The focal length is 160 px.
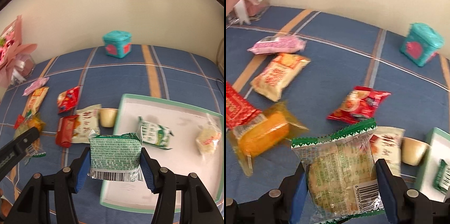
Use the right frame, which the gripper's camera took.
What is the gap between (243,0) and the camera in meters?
0.272

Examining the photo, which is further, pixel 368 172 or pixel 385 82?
pixel 385 82

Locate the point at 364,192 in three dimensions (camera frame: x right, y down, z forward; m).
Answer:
(0.017, 0.052, 0.095)

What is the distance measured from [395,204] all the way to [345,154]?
4.8 centimetres

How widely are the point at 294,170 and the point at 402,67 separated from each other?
0.303 m

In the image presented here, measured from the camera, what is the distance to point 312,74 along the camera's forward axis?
0.288 meters

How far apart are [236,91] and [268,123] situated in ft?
0.387

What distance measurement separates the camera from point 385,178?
3.44 inches

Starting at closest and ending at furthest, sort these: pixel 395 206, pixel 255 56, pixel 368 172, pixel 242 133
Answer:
pixel 395 206 → pixel 368 172 → pixel 242 133 → pixel 255 56

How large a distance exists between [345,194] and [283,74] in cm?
20.8

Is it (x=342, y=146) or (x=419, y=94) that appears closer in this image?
(x=342, y=146)

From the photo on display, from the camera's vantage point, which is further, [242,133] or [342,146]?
[242,133]

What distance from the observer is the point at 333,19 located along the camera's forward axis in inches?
15.81

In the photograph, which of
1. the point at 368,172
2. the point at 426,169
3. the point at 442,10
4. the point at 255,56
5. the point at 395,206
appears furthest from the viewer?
the point at 442,10

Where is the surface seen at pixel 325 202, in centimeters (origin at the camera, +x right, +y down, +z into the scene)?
(-0.8, 5.8, 9.3)

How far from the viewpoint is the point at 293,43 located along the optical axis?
0.268 m

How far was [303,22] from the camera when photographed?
37.5cm

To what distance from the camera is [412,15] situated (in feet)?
1.250

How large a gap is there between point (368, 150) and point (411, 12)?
1.507 ft

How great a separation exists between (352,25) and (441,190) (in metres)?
0.426

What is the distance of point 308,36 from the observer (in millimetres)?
343

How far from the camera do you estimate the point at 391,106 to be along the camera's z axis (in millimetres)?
279

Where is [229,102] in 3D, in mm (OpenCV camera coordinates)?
(-182, -18, 229)
